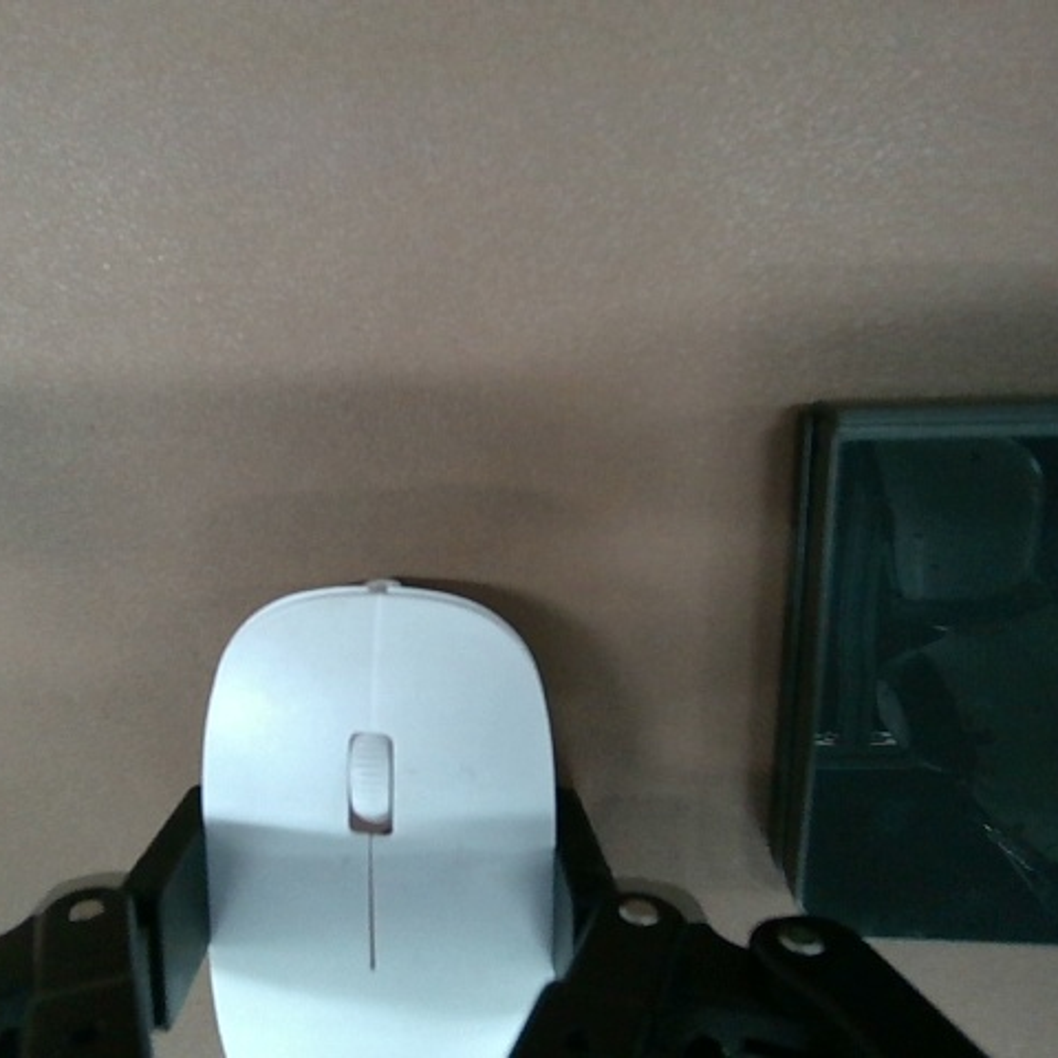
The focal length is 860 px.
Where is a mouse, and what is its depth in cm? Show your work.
Pixel: (375, 816)
Edges: (206, 818), (554, 818)
Apparent size = 554 - 206 = 348 px
Real size: about 5.4 cm
Distance = focal length * real size / apparent size = 860 * 5.4 / 348 = 13.3 cm
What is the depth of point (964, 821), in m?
0.131
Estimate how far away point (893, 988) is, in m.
0.098
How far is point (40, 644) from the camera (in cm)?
15.1
